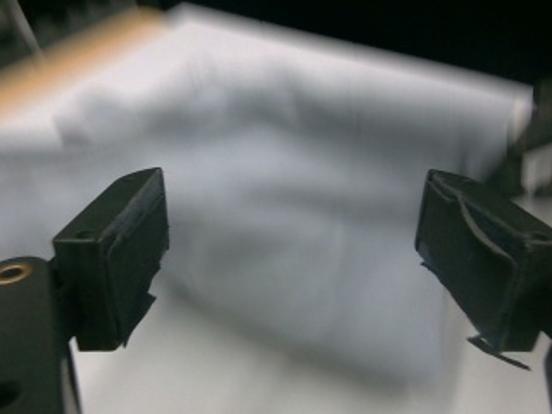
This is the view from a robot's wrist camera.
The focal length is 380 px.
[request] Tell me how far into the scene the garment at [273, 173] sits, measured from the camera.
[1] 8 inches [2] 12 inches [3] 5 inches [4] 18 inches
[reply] 2
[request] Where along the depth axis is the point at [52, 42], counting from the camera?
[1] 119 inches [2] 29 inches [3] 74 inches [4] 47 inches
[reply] 3
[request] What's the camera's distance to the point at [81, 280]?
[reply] 3 inches.
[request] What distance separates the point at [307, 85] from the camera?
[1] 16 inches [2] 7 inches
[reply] 1
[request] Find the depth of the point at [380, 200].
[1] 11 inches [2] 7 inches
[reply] 1
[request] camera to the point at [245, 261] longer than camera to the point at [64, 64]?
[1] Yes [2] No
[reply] 2
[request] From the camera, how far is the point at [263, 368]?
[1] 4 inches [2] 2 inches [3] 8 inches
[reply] 3
